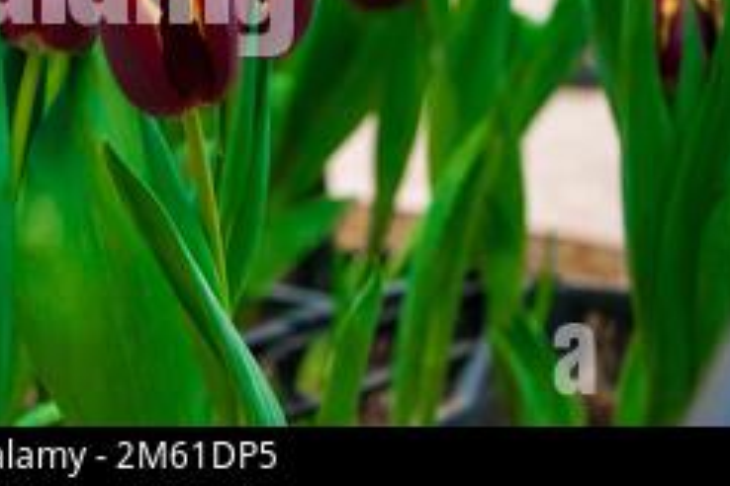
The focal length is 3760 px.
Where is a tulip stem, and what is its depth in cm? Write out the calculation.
Position in the image: (206, 194)
Edge pixels: (191, 111), (227, 300)
Apparent span = sqrt((227 - 191)**2 + (300 - 111)**2) = 192 px
Real span ~ 5.5 cm
Distance = focal length * real span / apparent span = 3760 * 5.5 / 192 = 107.7 cm
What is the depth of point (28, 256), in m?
1.073
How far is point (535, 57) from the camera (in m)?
1.440
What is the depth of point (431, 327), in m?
1.421
